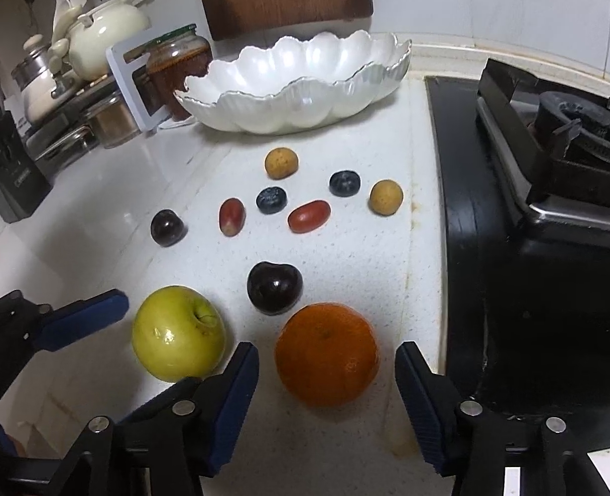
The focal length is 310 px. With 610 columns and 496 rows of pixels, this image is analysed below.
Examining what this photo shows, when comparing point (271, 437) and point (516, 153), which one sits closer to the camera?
point (271, 437)

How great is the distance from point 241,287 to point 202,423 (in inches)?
4.58

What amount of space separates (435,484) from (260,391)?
94 millimetres

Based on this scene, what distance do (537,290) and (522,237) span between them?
0.041m

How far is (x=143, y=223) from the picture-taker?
0.858 feet

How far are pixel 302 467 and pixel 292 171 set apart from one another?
0.211m

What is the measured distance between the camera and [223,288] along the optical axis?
0.188 meters

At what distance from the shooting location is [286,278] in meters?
0.157

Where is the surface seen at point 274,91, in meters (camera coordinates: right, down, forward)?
(-0.046, -0.224, 0.400)

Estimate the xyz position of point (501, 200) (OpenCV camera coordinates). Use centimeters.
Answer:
(13.7, -3.5, 18.3)

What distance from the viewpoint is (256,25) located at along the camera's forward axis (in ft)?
1.289

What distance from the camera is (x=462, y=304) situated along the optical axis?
139mm

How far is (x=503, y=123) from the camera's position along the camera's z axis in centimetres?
19.6

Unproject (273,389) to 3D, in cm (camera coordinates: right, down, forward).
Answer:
(-1.6, 6.8, 13.9)

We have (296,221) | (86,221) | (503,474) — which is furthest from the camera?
(86,221)

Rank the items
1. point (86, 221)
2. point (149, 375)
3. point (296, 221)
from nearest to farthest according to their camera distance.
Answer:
point (149, 375) < point (296, 221) < point (86, 221)

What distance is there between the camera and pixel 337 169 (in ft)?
0.812

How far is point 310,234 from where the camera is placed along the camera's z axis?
0.203 m

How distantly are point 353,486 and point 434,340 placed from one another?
0.262ft

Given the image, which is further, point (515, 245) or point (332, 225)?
point (332, 225)

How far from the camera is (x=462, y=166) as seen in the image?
216 millimetres

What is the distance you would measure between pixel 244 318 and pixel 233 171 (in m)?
0.161
